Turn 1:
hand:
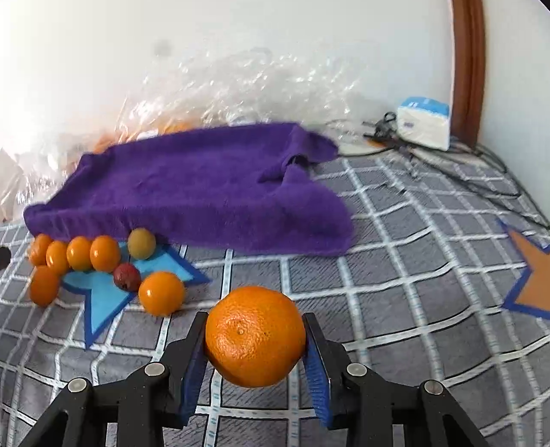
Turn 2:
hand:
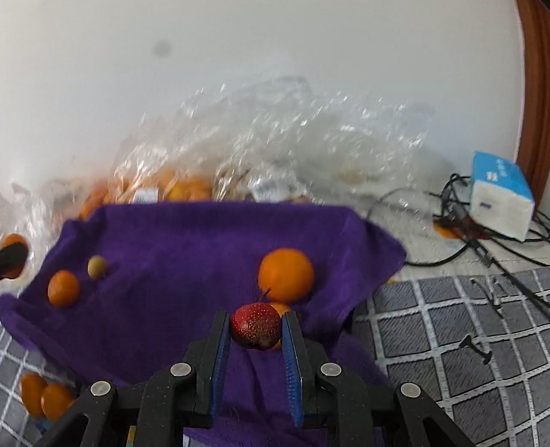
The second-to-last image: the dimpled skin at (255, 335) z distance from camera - 8.6 centimeters
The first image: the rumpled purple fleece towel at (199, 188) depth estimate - 28.5 centimeters
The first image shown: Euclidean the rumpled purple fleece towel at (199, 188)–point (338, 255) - 17.3 centimeters
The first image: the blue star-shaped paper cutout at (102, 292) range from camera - 18.3 centimeters
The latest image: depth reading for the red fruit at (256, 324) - 10.3 centimeters
